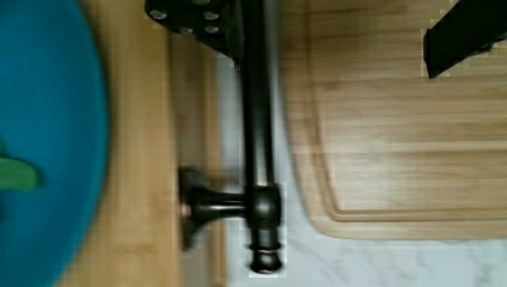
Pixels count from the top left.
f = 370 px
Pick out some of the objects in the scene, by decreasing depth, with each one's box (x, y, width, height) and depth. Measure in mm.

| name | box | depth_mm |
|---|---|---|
| wooden cutting board | [282, 0, 225, 239] | 298 |
| blue plate | [0, 0, 108, 287] | 199 |
| green plastic object | [0, 158, 39, 33] | 195 |

